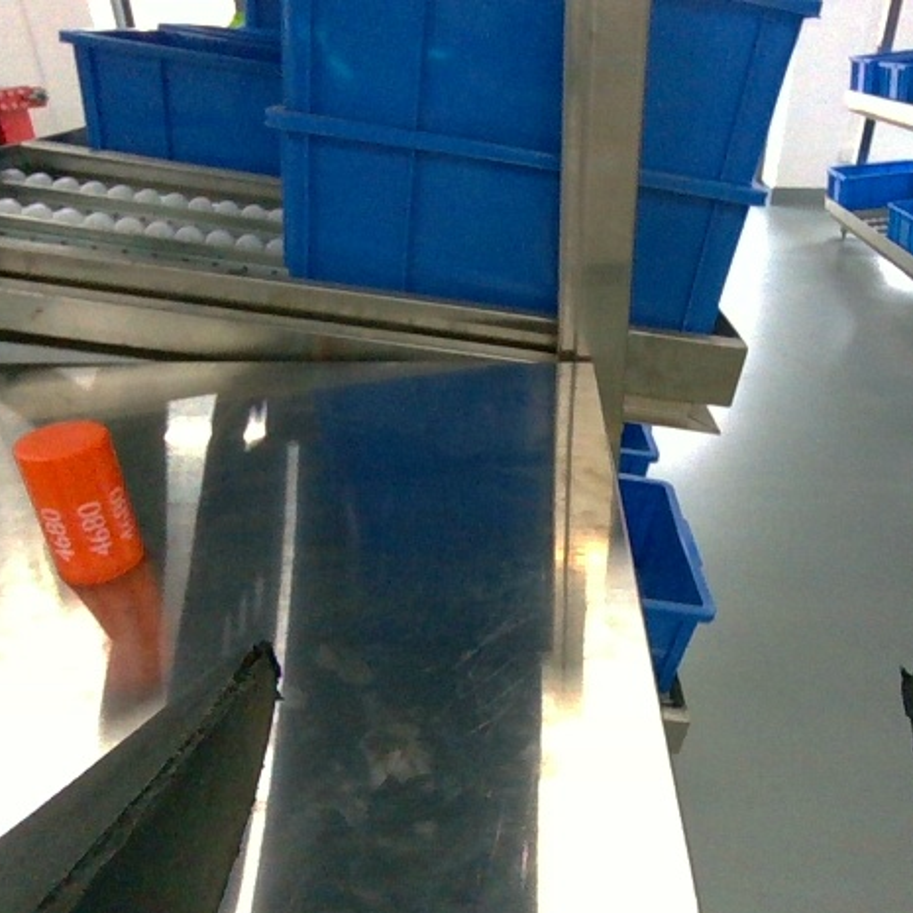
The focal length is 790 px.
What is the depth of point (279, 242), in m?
0.99
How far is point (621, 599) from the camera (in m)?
0.45
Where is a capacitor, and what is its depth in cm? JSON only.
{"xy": [81, 501], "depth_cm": 42.4}
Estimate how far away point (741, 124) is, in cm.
72.6
